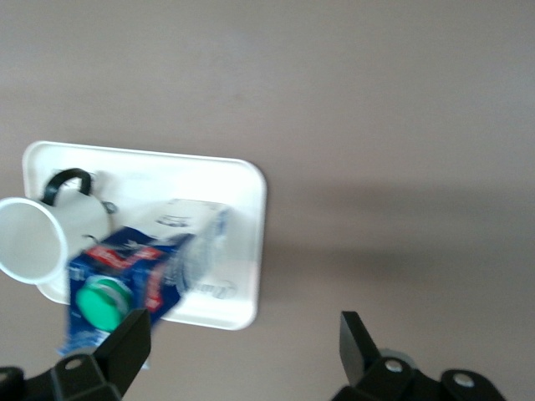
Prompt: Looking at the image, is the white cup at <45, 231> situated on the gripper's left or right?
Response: Should be left.

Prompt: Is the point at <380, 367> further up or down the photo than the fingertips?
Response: In the photo, the point at <380, 367> appears further down.

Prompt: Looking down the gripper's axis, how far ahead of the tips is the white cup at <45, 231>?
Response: It's 24.1 cm.

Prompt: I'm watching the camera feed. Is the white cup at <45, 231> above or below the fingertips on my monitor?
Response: In the 2D image, the white cup at <45, 231> is above the fingertips.

